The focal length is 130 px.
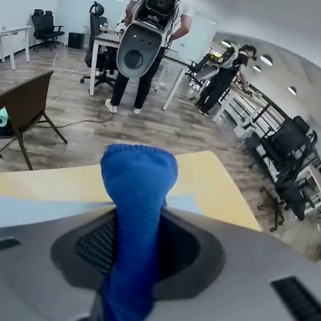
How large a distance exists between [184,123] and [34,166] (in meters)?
1.93

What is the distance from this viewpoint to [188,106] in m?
2.42

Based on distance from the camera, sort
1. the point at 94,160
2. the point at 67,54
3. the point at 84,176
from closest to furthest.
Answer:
the point at 84,176 < the point at 94,160 < the point at 67,54

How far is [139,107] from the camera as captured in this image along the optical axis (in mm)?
1547

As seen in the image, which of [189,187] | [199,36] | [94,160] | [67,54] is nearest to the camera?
[189,187]

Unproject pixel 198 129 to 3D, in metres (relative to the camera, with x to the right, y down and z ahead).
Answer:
(0.623, -0.481, 1.991)

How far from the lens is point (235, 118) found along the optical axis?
2954 mm

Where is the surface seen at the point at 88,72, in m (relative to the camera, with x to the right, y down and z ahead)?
(-1.341, -1.675, 1.811)

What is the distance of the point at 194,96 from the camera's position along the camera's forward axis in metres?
3.01

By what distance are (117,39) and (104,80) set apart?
26.00 inches

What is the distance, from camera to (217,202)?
251mm

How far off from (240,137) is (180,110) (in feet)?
4.68

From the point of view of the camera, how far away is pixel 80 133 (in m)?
1.05

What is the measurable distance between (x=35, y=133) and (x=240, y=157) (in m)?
2.79

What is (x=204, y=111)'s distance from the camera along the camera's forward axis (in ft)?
8.03

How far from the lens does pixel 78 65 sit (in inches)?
71.94

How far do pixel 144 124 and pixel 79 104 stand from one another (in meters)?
0.85

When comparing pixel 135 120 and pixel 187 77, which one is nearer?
pixel 135 120

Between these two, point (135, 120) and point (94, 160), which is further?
point (135, 120)

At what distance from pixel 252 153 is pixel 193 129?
1.47 metres

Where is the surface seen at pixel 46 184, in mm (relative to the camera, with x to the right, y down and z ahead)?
(-165, 41, 144)

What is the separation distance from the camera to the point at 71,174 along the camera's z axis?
169 millimetres

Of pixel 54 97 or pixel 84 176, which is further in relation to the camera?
pixel 54 97
